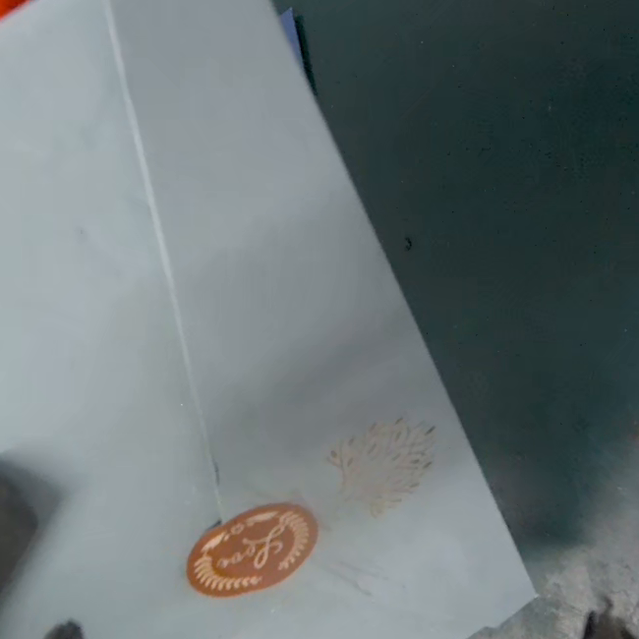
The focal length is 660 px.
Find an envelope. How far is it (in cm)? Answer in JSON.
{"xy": [59, 269], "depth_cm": 9.7}
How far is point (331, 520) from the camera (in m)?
0.157
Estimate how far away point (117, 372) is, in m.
0.109
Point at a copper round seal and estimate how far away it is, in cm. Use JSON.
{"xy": [249, 552], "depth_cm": 14.9}
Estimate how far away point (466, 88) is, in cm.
27.6
